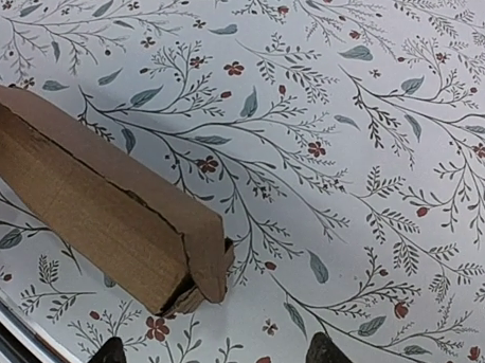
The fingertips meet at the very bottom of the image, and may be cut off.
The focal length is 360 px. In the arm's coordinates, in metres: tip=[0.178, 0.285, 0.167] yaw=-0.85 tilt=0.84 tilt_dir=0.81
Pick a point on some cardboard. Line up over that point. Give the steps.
Cardboard: at (157, 240)
Going straight down, the gripper lands at: (236, 329)
Error right in the picture: about -0.032 m
Error up in the picture: about 0.047 m
Picture right, in the arm's axes = (cos(yaw), sin(yaw)) = (cos(-0.85), sin(-0.85)) = (0.660, -0.751)
Picture up, in the arm's axes = (-sin(yaw), cos(yaw)) = (0.751, 0.660)
Move = error right * picture right + error up * picture up = -0.032 * (0.660, -0.751) + 0.047 * (0.751, 0.660) = (0.014, 0.055) m
Goal = tip + move = (0.178, 0.285) + (0.014, 0.055) = (0.192, 0.340) m
Length of the move = sqrt(0.014^2 + 0.055^2) = 0.057 m
Lined up to begin with (within 0.02 m)? 0.057 >= 0.02, so no
